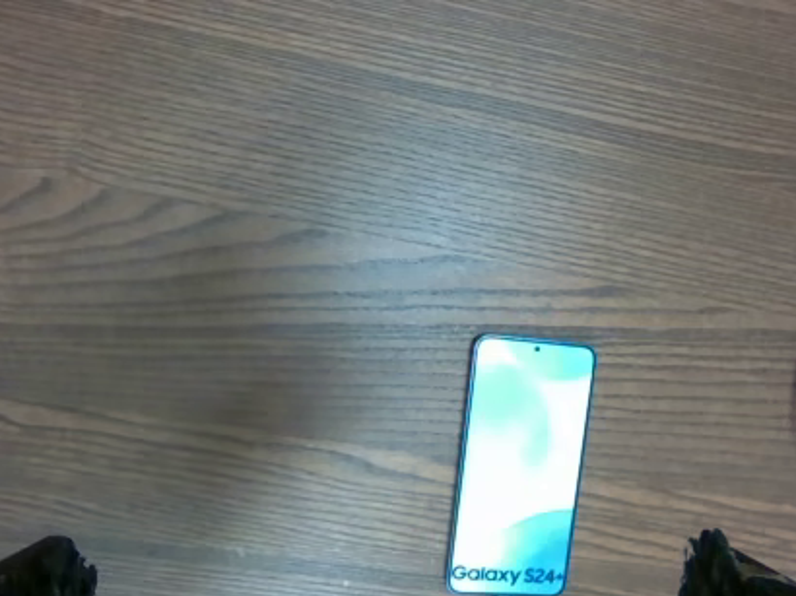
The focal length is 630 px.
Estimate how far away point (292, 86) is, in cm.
34.6
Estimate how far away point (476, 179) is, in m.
0.366
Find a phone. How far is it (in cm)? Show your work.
Location: (532, 375)
Edges: (506, 594), (537, 340)
Apparent size = √((537 - 506)² + (594 - 340)²) = 256 px
Physical size ≈ 15.7 cm
Depth = focal length · physical size / apparent size = 630 · 15.7 / 256 = 38.6 cm
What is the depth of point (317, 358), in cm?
36.3
